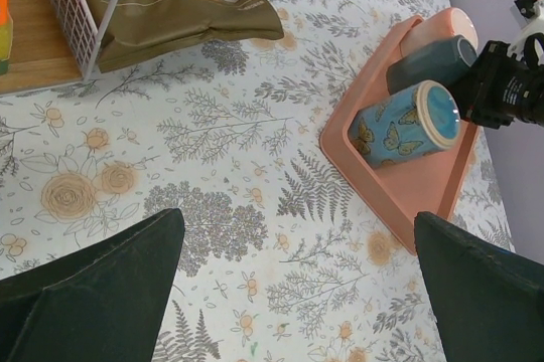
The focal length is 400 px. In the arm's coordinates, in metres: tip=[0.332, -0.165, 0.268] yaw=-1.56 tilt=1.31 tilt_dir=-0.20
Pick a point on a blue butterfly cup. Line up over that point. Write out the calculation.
Blue butterfly cup: at (405, 123)
Going straight down, the gripper lands at: (120, 274)
Gap right in the image ≈ 0.245 m
Gap up in the image ≈ 0.171 m
Image right, in the arm's axes = (cos(yaw), sin(yaw)) = (cos(-1.56), sin(-1.56)) = (0.011, -1.000)
Image up, in the arm's axes = (-sin(yaw), cos(yaw)) = (1.000, 0.011)
Move = gap right × image right + gap up × image up = 0.245 × (0.011, -1.000) + 0.171 × (1.000, 0.011) = (0.174, -0.243) m
Target = tip + move = (0.332, -0.165) + (0.174, -0.243) = (0.506, -0.408) m
Distance to move = √(0.174² + (-0.243)²) = 0.299 m
Lined up before the move (within 0.02 m)? 0.299 ≥ 0.02, so no
